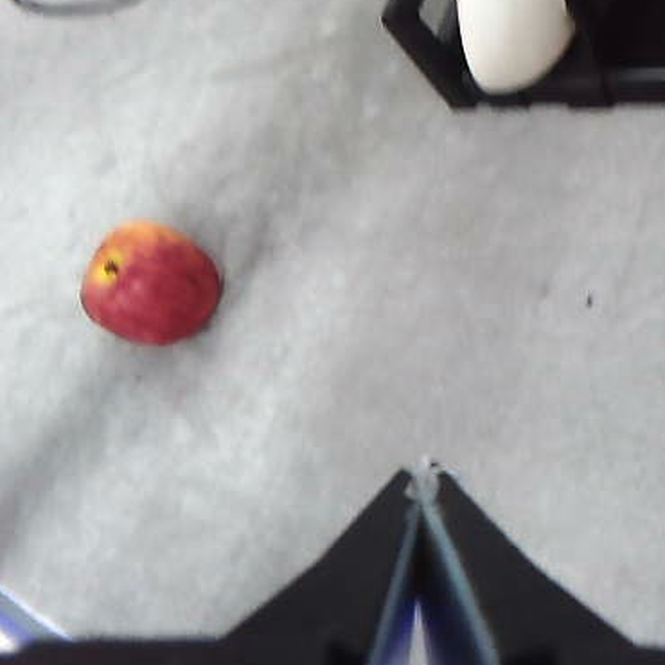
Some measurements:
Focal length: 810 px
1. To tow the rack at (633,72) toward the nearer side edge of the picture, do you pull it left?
No
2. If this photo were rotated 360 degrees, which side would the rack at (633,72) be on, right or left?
Right
